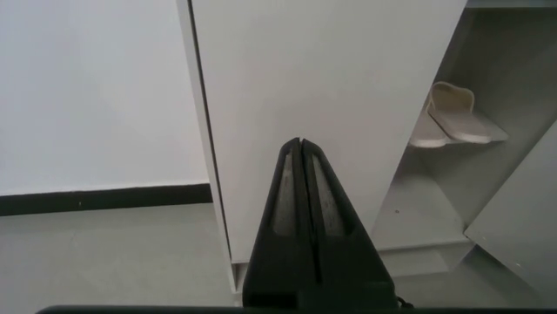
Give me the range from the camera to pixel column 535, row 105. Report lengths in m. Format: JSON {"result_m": 0.462}
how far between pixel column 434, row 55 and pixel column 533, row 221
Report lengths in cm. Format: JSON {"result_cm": 40.2}
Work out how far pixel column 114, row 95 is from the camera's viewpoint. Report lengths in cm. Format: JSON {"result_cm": 59.5}
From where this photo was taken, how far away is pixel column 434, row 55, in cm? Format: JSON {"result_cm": 29.0}
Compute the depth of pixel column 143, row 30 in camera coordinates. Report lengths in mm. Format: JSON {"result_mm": 519}
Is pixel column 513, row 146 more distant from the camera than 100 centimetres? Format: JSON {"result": false}
